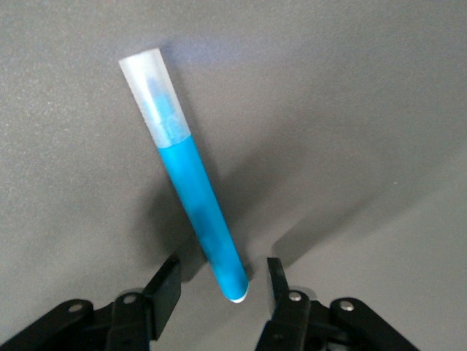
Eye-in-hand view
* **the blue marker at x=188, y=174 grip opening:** 1.5 cm.
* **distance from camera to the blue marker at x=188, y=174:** 12.0 cm.
